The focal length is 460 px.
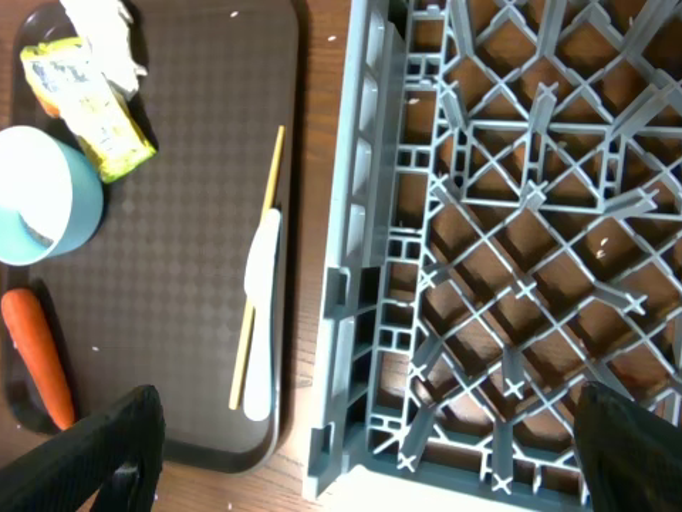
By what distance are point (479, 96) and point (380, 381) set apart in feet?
0.739

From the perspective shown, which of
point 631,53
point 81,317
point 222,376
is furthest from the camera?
point 81,317

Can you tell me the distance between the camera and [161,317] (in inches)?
16.74

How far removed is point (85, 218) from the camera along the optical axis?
419mm

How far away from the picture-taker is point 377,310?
1.122ft

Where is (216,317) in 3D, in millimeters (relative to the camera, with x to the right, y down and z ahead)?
(-106, 53, 406)

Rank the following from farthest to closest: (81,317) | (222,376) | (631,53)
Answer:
(81,317) → (222,376) → (631,53)

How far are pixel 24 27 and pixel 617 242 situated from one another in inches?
22.11

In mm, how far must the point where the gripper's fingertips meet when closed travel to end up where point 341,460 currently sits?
238

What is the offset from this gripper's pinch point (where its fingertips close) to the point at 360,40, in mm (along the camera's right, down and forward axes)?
(5, -157, 166)

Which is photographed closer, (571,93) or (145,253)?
(571,93)

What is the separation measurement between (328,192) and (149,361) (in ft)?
0.747

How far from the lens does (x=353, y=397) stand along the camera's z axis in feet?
1.055

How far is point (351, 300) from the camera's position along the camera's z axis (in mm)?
293

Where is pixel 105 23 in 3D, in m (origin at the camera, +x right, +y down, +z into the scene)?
(-0.203, -0.202, 0.411)

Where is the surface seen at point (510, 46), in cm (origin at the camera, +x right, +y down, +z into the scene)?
(12.1, -14.9, 31.8)

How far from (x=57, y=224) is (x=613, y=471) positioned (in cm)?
48.7

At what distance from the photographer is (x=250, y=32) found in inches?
15.36

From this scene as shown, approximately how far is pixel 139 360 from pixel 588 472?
0.417 metres

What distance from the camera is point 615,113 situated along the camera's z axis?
299 millimetres

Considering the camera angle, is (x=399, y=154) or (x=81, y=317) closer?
(x=399, y=154)

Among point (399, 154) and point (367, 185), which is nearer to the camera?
point (367, 185)

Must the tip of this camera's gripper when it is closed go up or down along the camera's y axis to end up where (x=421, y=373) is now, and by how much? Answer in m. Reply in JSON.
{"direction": "down", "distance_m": 0.042}

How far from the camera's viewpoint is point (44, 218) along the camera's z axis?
45.2cm

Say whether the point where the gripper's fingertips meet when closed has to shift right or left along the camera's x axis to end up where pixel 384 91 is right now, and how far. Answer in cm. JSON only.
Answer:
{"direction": "right", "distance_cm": 2.3}

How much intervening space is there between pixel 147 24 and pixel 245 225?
210 millimetres

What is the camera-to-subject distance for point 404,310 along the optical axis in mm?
345
